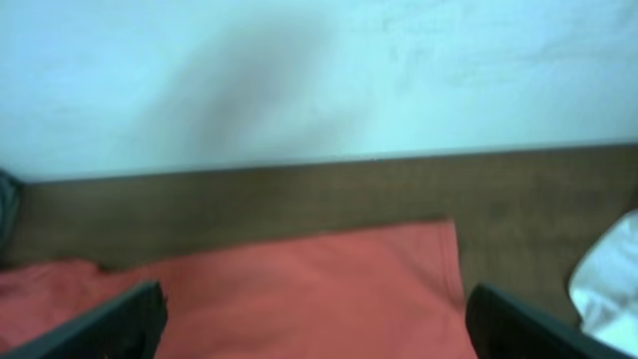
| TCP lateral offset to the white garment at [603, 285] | 23.3 centimetres right |
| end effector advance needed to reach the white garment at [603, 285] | 13.1 centimetres |
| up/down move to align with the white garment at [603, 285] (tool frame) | 11.6 centimetres down |
